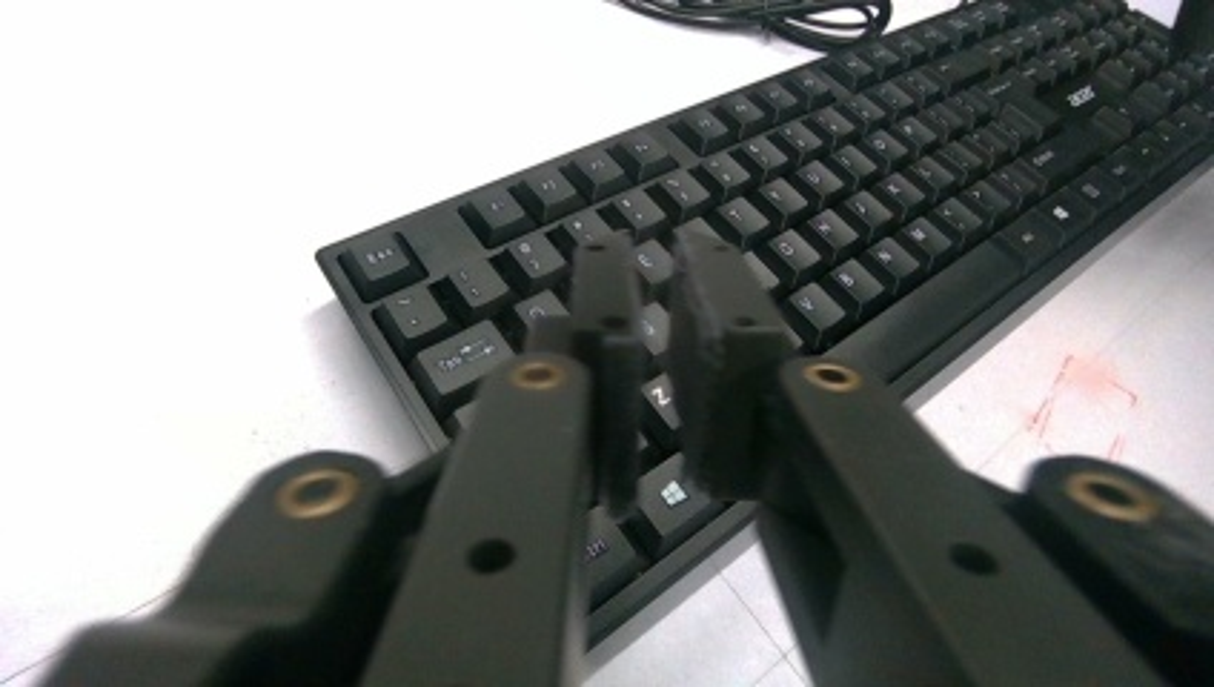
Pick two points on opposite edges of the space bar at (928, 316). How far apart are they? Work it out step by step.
Physical span ~ 1.6 cm
Edges: (912, 294), (943, 335)
Span in the image = sqrt((943 - 912)**2 + (335 - 294)**2) = 51 px
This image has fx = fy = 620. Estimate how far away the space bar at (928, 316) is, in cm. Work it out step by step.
Depth = focal length * physical span / span in the image = 620 * 1.6 / 51 = 19.5 cm
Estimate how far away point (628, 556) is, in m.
0.137
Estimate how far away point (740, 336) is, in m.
0.076
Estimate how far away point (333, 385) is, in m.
0.171
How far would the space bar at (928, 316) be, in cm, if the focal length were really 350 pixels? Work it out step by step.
Depth = focal length * physical span / span in the image = 350 * 1.6 / 51 = 11.0 cm
